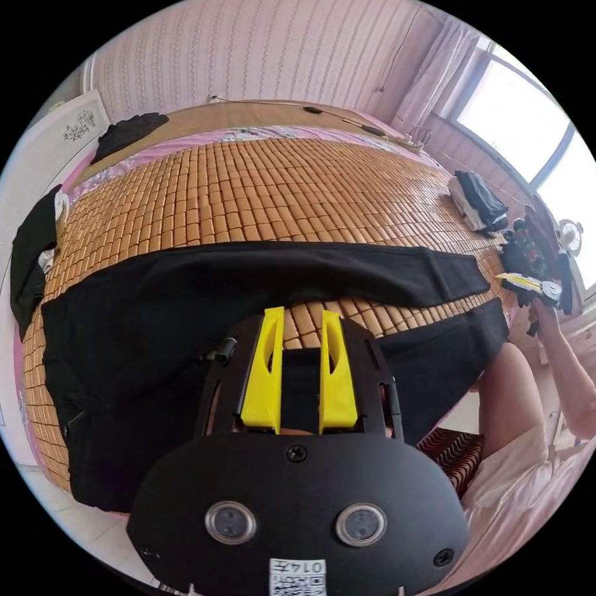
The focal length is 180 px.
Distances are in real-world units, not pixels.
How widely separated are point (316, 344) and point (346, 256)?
0.522 ft

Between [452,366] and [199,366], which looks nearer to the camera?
[199,366]

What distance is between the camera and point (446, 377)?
24.0cm

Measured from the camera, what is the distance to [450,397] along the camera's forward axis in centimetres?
22.6

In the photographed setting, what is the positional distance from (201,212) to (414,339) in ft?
1.447

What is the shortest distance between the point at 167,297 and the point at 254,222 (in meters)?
0.193

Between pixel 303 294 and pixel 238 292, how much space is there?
0.088 m

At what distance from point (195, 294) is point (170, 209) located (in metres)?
0.228

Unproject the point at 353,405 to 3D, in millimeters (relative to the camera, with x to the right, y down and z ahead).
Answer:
(21, 42, 63)

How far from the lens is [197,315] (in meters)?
0.212

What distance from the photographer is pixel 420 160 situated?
30.67 inches

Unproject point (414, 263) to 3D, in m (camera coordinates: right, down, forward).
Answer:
(0.245, -0.075, 0.340)

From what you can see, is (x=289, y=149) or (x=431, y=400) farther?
(x=289, y=149)

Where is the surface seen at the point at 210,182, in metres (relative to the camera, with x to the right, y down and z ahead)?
(-0.200, -0.266, 0.351)

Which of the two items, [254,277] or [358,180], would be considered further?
[358,180]

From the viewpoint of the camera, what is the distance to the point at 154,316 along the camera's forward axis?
0.193 metres

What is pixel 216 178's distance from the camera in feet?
1.176

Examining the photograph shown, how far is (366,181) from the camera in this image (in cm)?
46.8

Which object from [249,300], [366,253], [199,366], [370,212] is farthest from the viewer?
[370,212]

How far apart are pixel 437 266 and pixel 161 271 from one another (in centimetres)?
53.9

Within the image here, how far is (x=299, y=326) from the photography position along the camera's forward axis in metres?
0.244

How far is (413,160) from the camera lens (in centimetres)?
72.5

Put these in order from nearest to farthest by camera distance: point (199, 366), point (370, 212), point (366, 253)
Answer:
point (199, 366)
point (366, 253)
point (370, 212)
